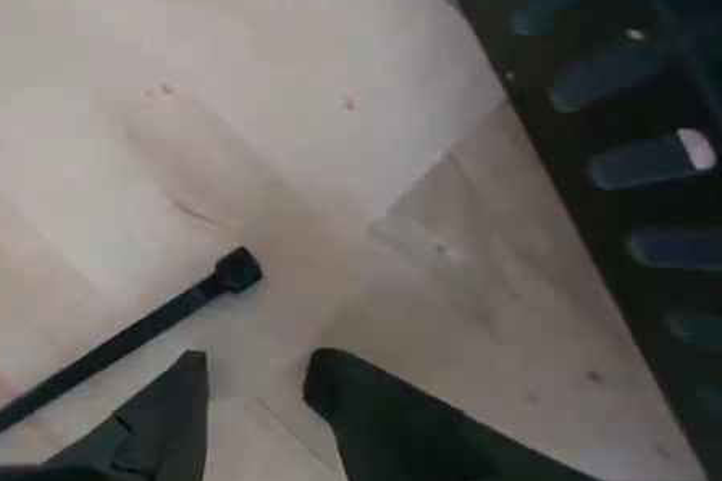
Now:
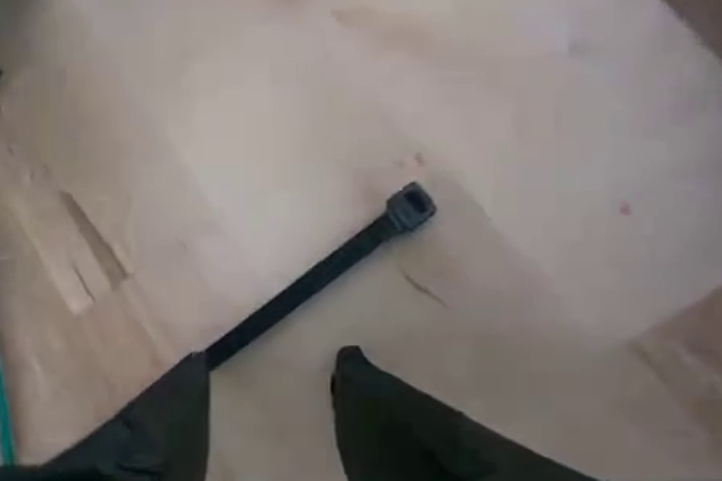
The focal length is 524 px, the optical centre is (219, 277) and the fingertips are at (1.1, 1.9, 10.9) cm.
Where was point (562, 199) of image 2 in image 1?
[296, 104]
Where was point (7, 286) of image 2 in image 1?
out of view
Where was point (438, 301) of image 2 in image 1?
[210, 221]
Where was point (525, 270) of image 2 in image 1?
[277, 177]
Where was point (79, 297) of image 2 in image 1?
out of view
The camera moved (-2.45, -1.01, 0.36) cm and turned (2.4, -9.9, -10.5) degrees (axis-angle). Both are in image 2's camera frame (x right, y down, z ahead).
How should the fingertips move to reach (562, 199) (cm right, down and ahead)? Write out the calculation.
Match in image 1: (296, 104)
Lens distortion: small
Without the rotation = (296, 104) rotated by (-2.4, 9.9, 10.5) degrees = (420, 146)
Parallax in x = 420 - 562 = -142 px
Pixels from centre = 420 - 219 = 201 px
Depth = (focal length * move right - pixels from centre * move ahead) / parallax = (524 * (-2.45) - 201 * 0.36) / (-142) = (-1283.8 - 72.36) / (-142) = -1356.16 / (-142) = 9.6 cm
Right of the camera = (x - centre x) * depth / focal length = (562 - 219) * 9.6 / 524 = 6.3 cm
Down from the camera = (y - centre y) * depth / focal length = (199 - 277) * 9.6 / 524 = -1.4 cm
From the fingertips = (right, down, depth) - fingertips = (6.3, -1.4, 9.6) - (1.1, 1.9, 10.9) = (5.2, -3.3, -1.3) cm
Between the fingers? no
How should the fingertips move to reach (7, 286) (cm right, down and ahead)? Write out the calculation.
Match in image 1: out of view, so can't triangulate
Depth ~ 13.0 cm
Right of the camera = (x - centre x) * depth / focal length = (7 - 219) * 13.0 / 524 = -5.3 cm
Down from the camera = (y - centre y) * depth / focal length = (286 - 277) * 13.0 / 524 = 0.2 cm
From the fingertips = (right, down, depth) - fingertips = (-5.3, 0.2, 13.0) - (1.1, 1.9, 10.9) = (-6.4, -1.7, 2.1) cm
Between the fingers? no
